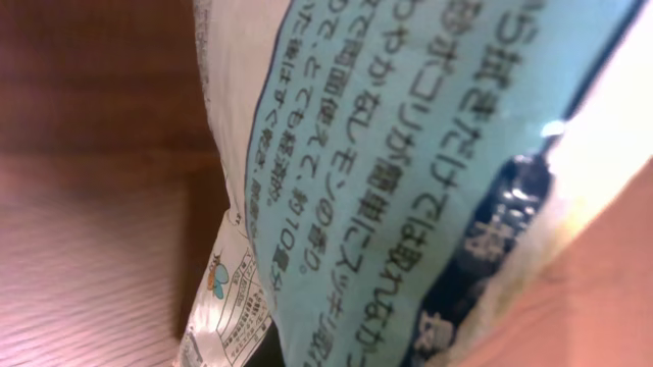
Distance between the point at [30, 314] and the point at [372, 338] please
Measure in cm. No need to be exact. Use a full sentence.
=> The direct distance between the point at [30, 314] and the point at [372, 338] works out to 15 cm.
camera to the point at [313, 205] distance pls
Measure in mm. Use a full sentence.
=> The distance from the camera to the point at [313, 205] is 61 mm.
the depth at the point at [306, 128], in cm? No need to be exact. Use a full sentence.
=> Relative to the camera, the point at [306, 128] sits at a depth of 6 cm.
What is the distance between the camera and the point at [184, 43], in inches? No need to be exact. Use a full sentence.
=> The camera sees the point at [184, 43] at a depth of 7 in.
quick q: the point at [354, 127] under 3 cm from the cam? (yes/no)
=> no
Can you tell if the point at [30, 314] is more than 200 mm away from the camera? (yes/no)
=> no
